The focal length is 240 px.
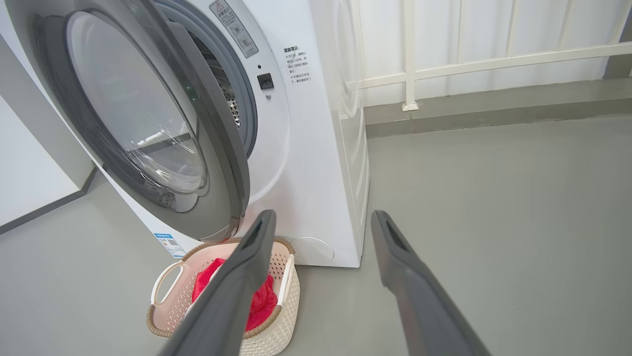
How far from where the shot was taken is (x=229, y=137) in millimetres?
271

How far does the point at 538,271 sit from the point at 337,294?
40.6cm

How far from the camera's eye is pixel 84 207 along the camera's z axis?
128.4 cm

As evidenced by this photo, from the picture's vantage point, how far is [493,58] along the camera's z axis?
3.272 ft

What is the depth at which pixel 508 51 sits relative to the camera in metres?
0.961

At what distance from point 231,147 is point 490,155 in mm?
885

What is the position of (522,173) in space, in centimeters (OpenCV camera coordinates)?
(61.9, -1.2, 70.7)

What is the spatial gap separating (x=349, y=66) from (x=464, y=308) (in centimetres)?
53.4

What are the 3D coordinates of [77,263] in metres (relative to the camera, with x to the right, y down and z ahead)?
(-0.873, 0.317, 0.866)

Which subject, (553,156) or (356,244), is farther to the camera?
(553,156)

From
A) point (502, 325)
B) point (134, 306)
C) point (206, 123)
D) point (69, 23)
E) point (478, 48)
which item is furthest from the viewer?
point (478, 48)

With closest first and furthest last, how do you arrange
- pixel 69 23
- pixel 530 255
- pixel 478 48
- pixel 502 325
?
1. pixel 69 23
2. pixel 502 325
3. pixel 530 255
4. pixel 478 48

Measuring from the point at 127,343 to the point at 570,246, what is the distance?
1008mm

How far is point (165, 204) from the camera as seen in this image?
49.8 cm

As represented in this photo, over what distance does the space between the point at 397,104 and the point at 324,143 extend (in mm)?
927

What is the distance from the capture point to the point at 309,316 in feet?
1.664

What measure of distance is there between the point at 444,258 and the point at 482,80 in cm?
97.3

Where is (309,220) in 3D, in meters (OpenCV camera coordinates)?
(-0.009, 0.088, 0.496)

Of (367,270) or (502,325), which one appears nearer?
(502,325)

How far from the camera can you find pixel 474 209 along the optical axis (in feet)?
2.102

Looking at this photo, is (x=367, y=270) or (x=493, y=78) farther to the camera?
(x=493, y=78)

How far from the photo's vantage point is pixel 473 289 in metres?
0.471

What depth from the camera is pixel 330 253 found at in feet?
1.769
